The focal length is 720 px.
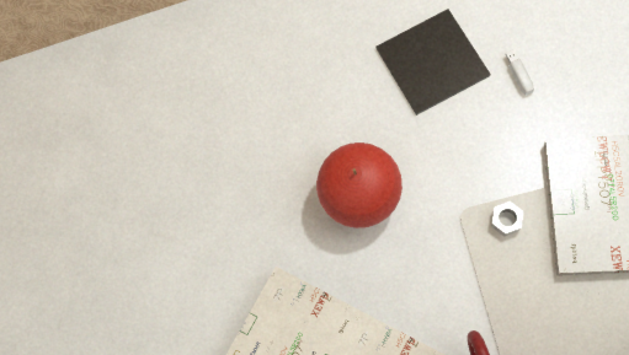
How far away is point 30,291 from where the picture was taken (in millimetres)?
697

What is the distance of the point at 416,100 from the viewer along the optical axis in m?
0.689

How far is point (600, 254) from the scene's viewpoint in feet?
1.992

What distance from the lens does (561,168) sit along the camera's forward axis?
0.635m

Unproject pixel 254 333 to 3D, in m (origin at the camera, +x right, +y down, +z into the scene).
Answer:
(-0.052, 0.136, 0.630)

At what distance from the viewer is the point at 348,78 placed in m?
0.711

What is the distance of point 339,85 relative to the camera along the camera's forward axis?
2.332ft

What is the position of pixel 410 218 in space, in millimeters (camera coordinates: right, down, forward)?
(89, 38, 661)

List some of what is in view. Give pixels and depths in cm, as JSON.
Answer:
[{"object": "tile", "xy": [432, 62], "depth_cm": 69.8}]

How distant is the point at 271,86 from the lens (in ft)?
2.367

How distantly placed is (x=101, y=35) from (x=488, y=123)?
40.4 cm

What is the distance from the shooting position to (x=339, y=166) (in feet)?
2.014
